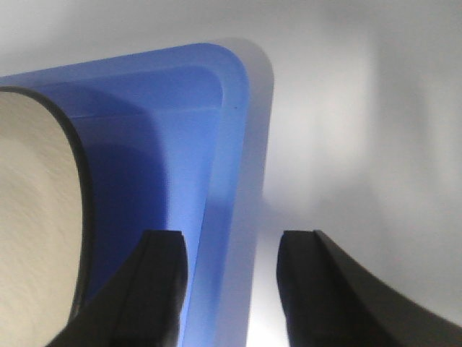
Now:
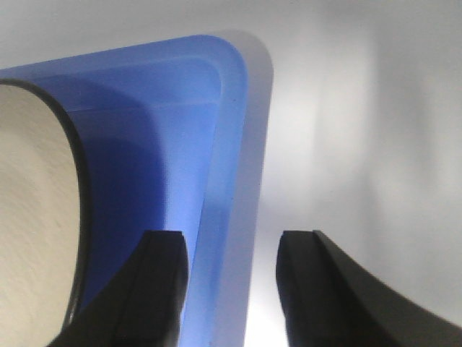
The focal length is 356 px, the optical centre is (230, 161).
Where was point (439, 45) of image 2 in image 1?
[437, 50]
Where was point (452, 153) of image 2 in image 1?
[452, 157]
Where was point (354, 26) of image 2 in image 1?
[353, 32]
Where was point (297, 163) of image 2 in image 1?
[297, 167]
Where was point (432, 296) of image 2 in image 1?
[434, 299]
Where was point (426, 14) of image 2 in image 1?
[424, 19]
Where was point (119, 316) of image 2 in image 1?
on the gripper
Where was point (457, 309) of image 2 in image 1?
[459, 313]
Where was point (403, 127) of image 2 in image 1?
[403, 131]
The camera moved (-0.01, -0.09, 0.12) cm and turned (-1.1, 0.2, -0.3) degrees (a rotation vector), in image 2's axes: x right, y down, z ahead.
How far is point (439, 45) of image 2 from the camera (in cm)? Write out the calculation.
Match in image 1: (437, 50)
Lens distortion: small
With the camera's turn undone = (437, 50) rotated by (1.1, -0.2, 0.3) degrees = (437, 44)
Parallax in x = 437 - 439 = -2 px, too small to triangulate
Depth ≈ 18.3 cm
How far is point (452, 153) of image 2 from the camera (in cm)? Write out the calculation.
Match in image 1: (452, 157)
Lens distortion: small
With the camera's turn undone = (452, 157) rotated by (1.1, -0.2, 0.3) degrees = (450, 151)
Parallax in x = 450 - 452 = -2 px, too small to triangulate
Depth ≈ 16.5 cm
